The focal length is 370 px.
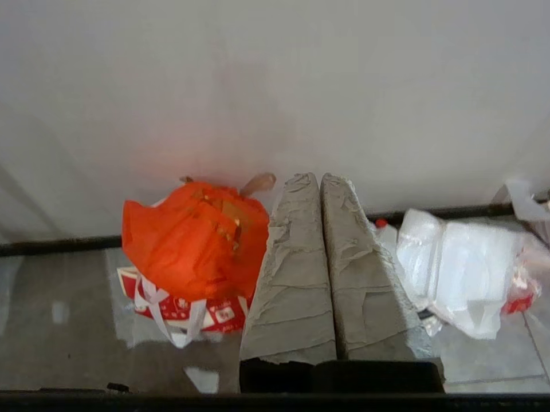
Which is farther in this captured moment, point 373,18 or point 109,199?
point 109,199

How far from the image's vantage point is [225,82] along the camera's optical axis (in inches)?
19.82

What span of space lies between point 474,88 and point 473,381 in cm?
55.9

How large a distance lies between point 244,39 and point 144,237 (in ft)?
1.049

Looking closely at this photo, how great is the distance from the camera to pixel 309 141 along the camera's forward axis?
617mm

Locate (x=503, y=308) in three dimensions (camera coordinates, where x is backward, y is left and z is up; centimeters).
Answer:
(-70.7, -44.7, -20.0)

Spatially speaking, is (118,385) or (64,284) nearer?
(118,385)

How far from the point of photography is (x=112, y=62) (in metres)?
0.468

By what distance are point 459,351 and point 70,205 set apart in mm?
841

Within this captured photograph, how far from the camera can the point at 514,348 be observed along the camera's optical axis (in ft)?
2.432

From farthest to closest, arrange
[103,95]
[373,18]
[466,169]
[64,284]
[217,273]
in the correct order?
[64,284] > [466,169] > [217,273] > [103,95] > [373,18]

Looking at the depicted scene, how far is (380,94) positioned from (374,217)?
1.264 feet

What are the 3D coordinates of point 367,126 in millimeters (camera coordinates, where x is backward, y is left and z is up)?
(-594, -150, 129)

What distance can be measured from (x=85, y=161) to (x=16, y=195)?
189 mm

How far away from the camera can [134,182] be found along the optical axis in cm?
69.0

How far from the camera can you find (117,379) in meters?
0.754

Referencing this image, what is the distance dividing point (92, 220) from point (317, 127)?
52.4 cm

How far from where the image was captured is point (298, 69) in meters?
0.491

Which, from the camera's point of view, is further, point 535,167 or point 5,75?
point 535,167

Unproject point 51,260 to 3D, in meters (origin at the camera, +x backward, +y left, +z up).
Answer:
(-0.887, 0.527, -0.128)

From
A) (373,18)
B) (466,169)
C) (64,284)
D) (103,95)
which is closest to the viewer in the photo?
(373,18)

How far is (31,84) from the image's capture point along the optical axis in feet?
1.603

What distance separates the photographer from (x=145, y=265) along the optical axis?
22.37 inches
